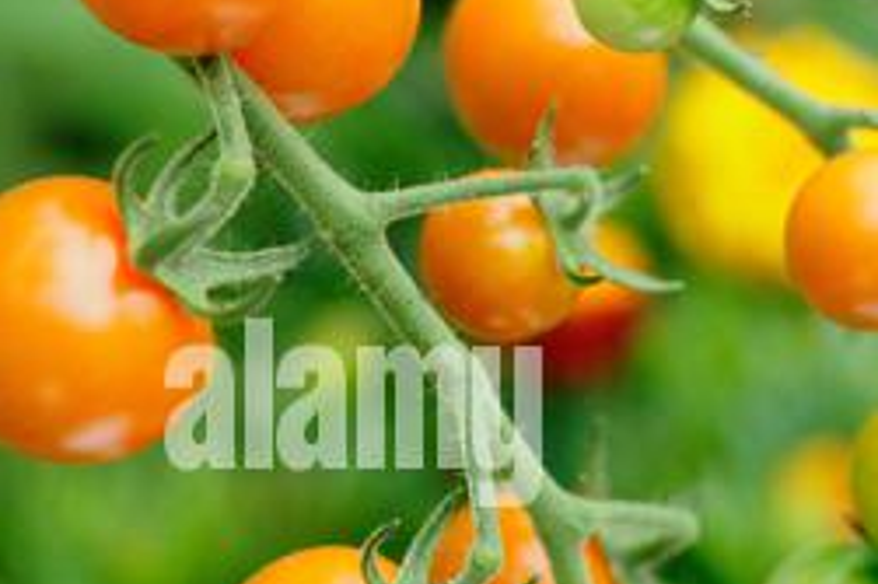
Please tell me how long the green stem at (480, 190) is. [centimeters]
2.0cm.
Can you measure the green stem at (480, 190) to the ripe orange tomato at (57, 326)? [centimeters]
4.0cm.
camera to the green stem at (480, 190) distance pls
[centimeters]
35.9cm.
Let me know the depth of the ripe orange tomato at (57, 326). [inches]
14.2in.
